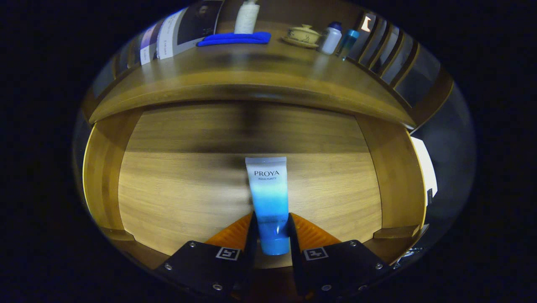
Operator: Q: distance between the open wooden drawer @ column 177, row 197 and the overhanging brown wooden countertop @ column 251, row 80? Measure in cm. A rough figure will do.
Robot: Estimated: 18cm.
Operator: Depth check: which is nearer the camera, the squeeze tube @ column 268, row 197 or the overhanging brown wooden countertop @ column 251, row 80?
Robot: Pretty sure it's the overhanging brown wooden countertop.
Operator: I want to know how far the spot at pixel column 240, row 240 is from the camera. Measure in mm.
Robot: The depth is 82mm.
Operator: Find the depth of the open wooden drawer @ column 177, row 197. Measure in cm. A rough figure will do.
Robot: Around 14cm.
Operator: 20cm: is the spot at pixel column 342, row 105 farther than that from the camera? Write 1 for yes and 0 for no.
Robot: 0
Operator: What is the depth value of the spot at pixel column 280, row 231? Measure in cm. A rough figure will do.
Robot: It's 12cm away.
